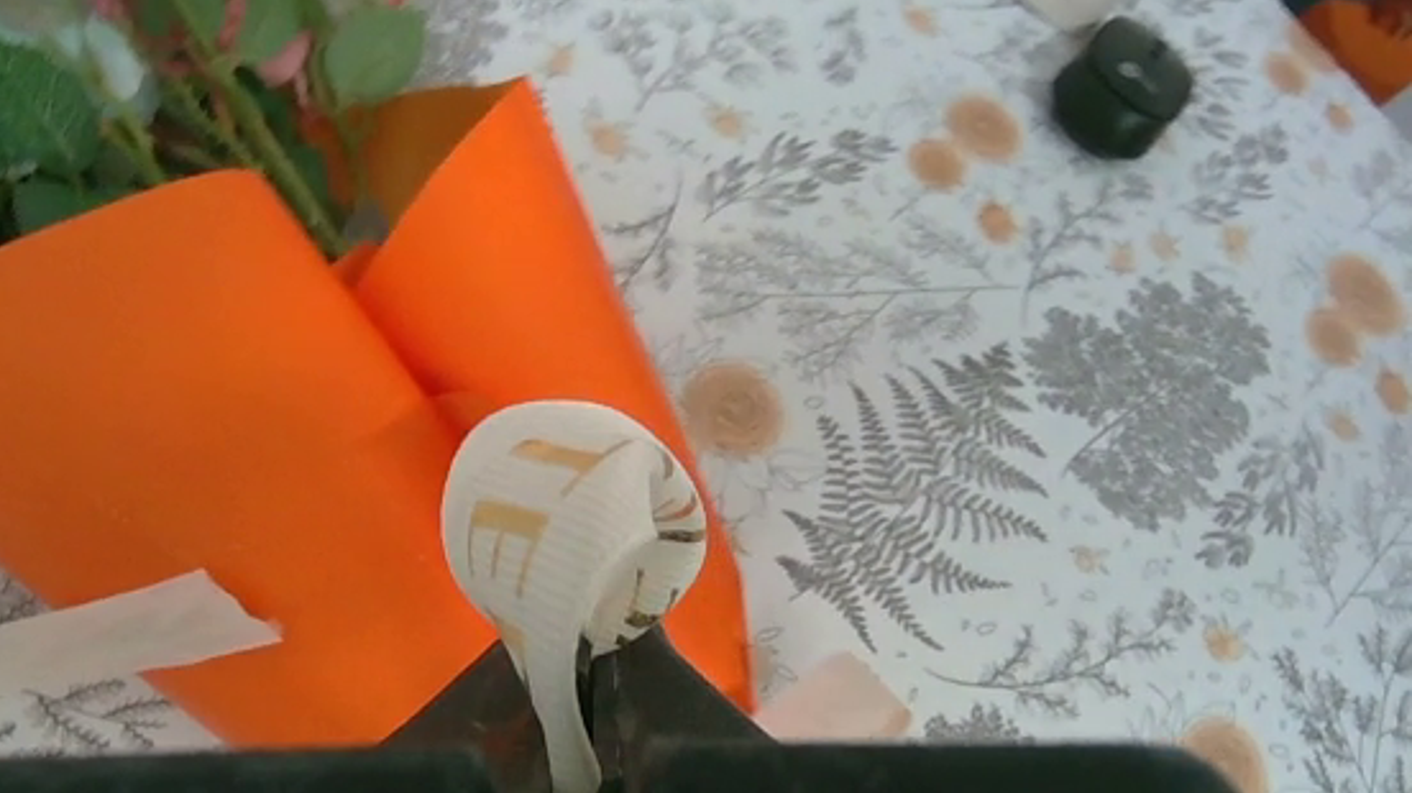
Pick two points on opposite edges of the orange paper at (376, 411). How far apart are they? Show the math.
True size ≈ 18.1 cm
Opposite edges: (10, 572), (619, 305)
Size in pixels = sqrt((619 - 10)^2 + (572 - 305)^2) = 665 px
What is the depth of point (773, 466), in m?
0.39
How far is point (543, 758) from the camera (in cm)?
7.8
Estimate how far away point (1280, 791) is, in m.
0.39
